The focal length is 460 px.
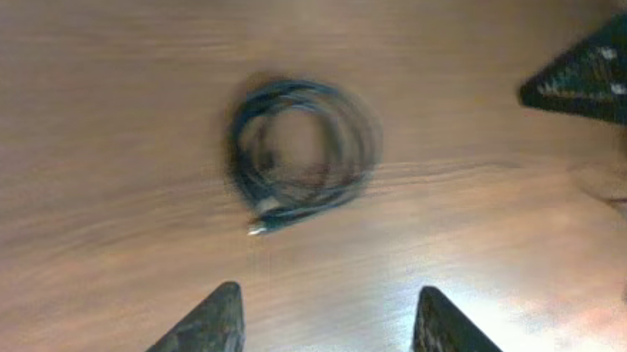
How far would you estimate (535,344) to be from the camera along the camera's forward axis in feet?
1.956

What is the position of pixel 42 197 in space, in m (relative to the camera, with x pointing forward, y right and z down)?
(0.399, -0.226, 0.017)

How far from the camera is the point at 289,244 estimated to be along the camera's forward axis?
48.2 cm

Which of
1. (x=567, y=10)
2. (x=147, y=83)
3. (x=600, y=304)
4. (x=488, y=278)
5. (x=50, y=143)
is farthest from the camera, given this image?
(x=567, y=10)

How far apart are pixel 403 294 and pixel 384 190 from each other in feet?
0.392

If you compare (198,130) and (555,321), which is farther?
(555,321)

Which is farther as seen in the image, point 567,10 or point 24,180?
point 567,10

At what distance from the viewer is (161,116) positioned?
17.75 inches

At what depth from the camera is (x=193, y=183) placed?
0.452 m

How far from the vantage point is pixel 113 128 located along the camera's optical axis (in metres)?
0.431

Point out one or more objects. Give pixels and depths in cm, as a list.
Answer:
- coil (244, 160): 47.4 cm

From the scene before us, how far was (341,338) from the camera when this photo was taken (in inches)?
19.18

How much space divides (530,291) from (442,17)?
0.394 meters

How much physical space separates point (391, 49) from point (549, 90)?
315 millimetres

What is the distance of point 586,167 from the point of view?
2.319 ft

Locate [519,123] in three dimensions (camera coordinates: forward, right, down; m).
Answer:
(0.660, 0.304, -0.078)

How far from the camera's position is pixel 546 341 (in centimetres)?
60.5

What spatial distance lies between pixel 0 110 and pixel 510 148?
59.8 cm
